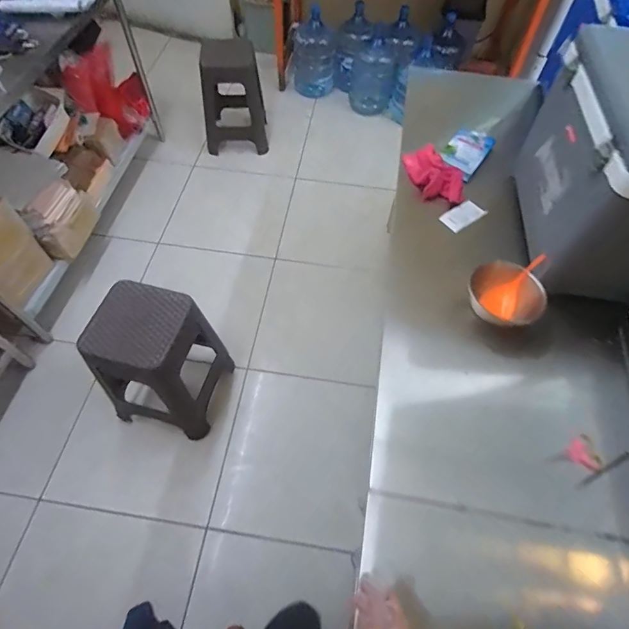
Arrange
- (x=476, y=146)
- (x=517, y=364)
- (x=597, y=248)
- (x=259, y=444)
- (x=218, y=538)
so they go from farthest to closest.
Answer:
(x=259, y=444) > (x=218, y=538) > (x=476, y=146) > (x=517, y=364) > (x=597, y=248)

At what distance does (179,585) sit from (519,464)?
1183mm

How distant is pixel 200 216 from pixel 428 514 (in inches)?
74.25

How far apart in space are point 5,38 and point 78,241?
2.505 feet

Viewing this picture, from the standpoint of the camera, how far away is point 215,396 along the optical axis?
165.8cm

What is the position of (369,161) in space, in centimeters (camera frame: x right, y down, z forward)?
(31.6, -88.2, 234.2)

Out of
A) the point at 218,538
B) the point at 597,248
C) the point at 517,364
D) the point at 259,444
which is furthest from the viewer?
the point at 259,444

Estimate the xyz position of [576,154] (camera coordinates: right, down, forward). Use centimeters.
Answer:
(56.3, -34.3, 87.1)

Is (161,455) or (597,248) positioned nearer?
(597,248)

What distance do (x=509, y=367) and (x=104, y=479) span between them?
1.45m

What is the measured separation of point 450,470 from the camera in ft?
2.66

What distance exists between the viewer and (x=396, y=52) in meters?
2.45

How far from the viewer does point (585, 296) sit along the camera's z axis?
0.96 m

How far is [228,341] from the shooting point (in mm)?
1814

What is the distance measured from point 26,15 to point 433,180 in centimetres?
179.1

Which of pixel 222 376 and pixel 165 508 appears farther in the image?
pixel 222 376

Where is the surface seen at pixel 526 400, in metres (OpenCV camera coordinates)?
(0.547, 0.222, 1.047)

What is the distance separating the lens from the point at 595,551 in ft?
2.48

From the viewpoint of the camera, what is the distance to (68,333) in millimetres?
1846

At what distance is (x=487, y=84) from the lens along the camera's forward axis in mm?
1920

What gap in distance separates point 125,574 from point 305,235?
160.4 centimetres

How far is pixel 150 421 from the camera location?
62.63 inches

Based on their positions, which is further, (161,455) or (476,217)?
(161,455)
